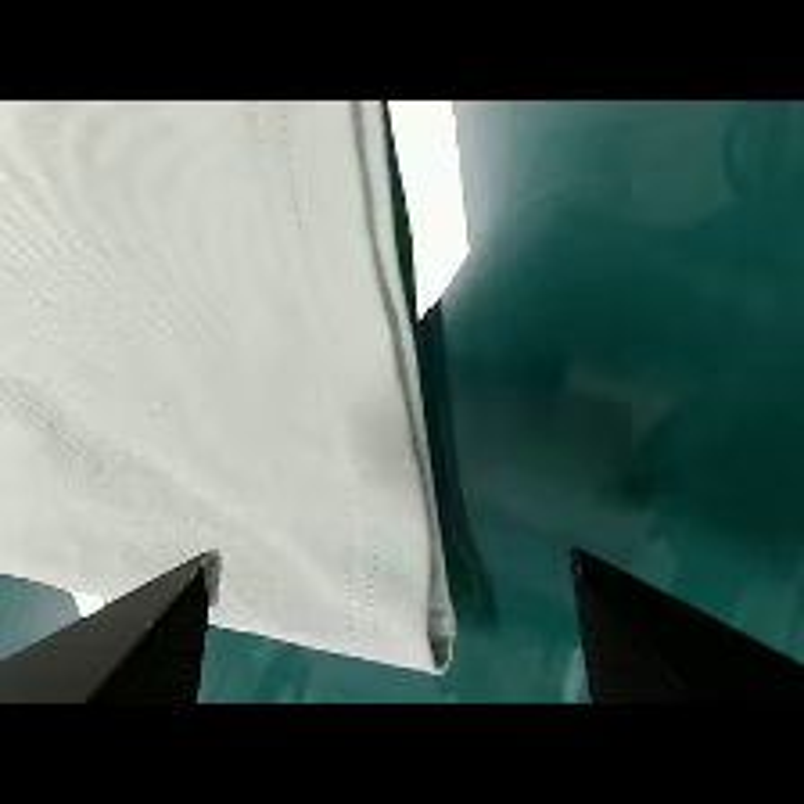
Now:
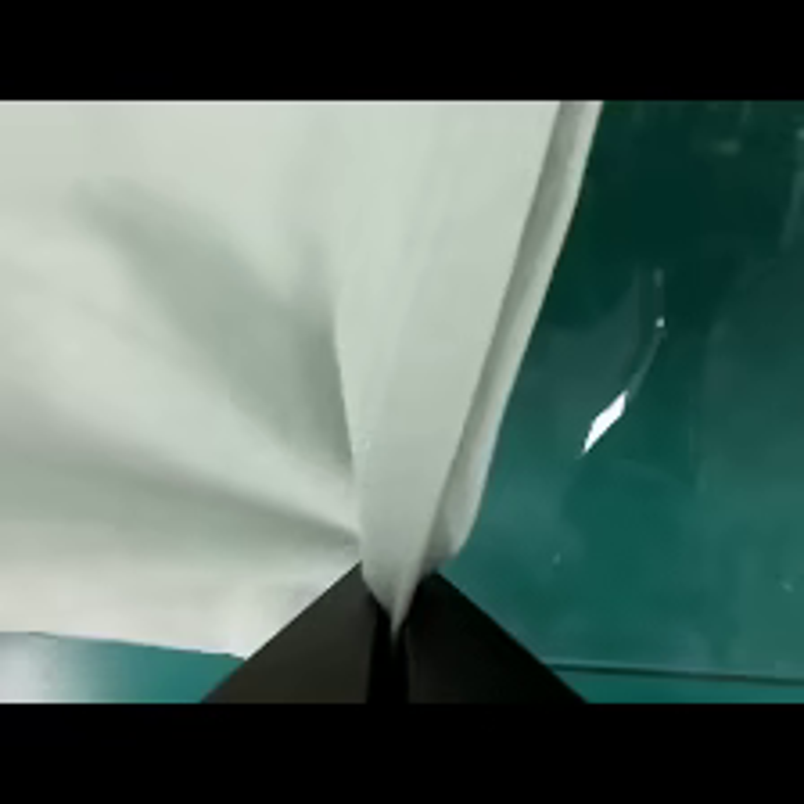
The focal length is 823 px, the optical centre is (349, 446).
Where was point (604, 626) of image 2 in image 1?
out of view
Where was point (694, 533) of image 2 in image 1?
out of view
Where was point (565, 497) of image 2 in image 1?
out of view
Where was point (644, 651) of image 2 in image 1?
out of view
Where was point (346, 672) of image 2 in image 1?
on the gripper
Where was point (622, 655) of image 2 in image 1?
out of view
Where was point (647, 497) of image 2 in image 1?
out of view
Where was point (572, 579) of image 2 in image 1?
out of view
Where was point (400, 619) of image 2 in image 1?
on the gripper
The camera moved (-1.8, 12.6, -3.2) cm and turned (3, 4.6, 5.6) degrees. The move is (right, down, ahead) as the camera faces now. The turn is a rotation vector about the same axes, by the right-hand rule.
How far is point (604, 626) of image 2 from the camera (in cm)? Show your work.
Match in image 1: out of view, so can't triangulate
Depth ≈ 28.6 cm
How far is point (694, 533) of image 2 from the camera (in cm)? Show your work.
Match in image 1: out of view, so can't triangulate
Depth ≈ 25.9 cm
